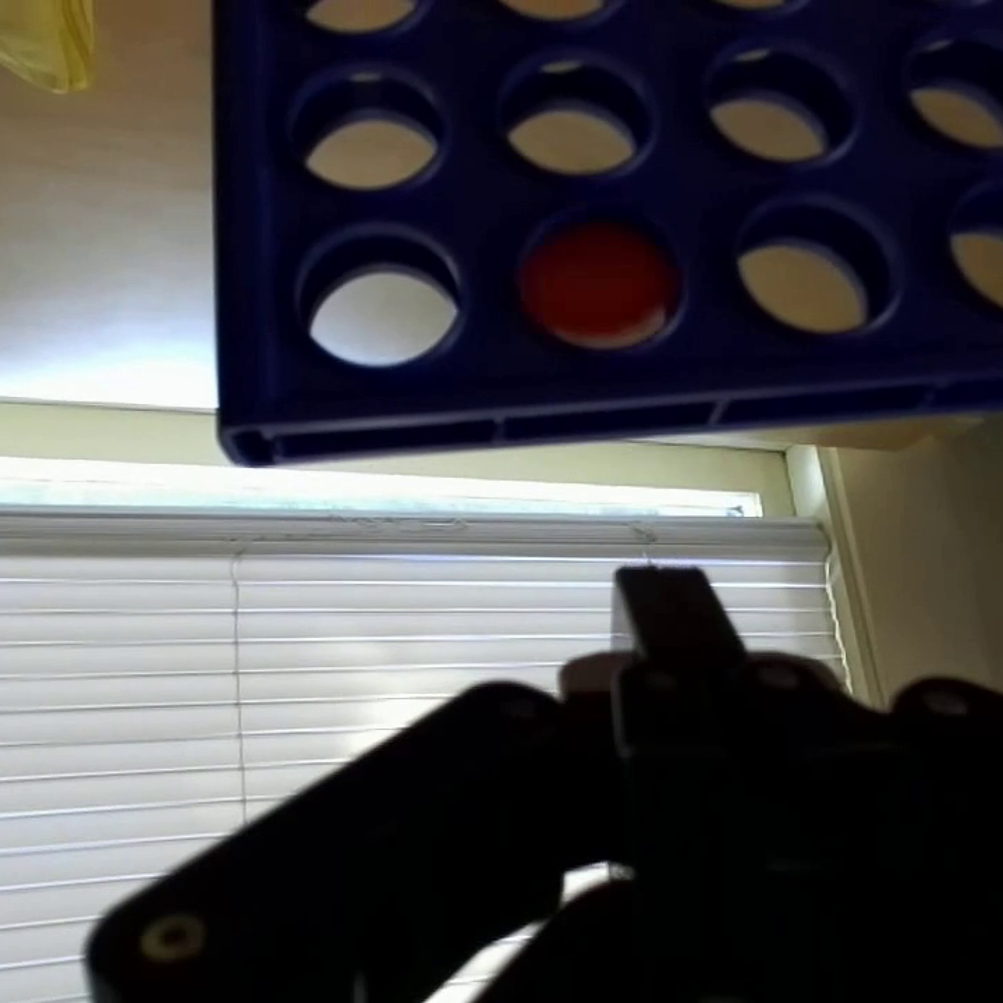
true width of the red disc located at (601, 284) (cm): 2.5
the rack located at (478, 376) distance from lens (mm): 153
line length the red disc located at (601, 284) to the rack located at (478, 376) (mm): 26
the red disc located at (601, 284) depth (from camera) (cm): 16.0
